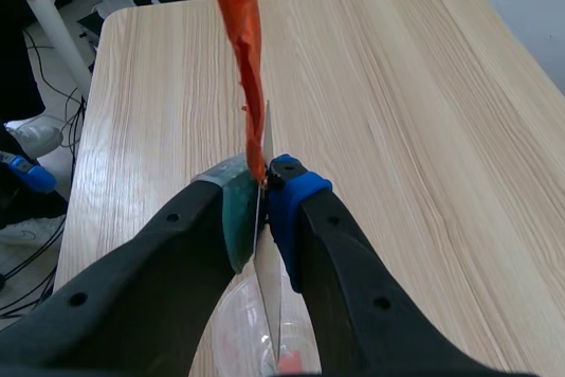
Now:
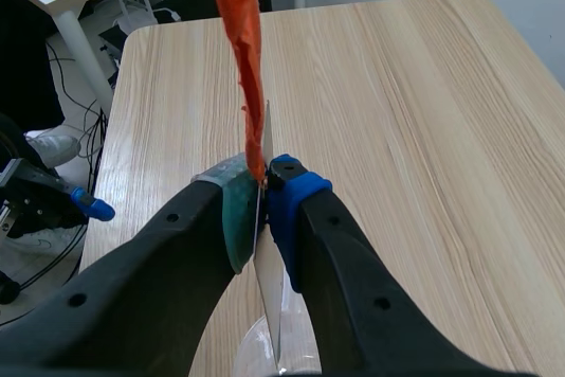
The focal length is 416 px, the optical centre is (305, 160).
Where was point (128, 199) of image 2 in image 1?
[109, 179]
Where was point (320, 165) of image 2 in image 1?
[300, 143]
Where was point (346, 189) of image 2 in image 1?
[326, 165]
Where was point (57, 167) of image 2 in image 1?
[39, 158]
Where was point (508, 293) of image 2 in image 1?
[483, 259]
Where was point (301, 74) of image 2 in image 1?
[280, 54]
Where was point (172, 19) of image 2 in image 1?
[152, 3]
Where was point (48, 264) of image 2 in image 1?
[31, 254]
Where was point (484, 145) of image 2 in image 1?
[461, 119]
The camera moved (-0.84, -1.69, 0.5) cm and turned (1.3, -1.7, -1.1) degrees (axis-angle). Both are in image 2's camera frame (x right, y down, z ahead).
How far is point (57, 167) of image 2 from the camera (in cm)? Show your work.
Same point in image 1: (39, 158)
Lens distortion: small
Corrected for the turn = (39, 158) rotated by (-1.3, 1.7, 1.1) degrees = (56, 162)
Shift in y = 162 - 167 = -5 px, too small to triangulate
Depth ≈ 133.5 cm
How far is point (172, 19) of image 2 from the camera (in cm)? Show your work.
Same point in image 1: (152, 3)
Lens distortion: small
Corrected for the turn = (152, 3) rotated by (-1.3, 1.7, 1.1) degrees = (170, 13)
Shift in y = 13 - 19 = -6 px, too small to triangulate
Depth ≈ 115.2 cm
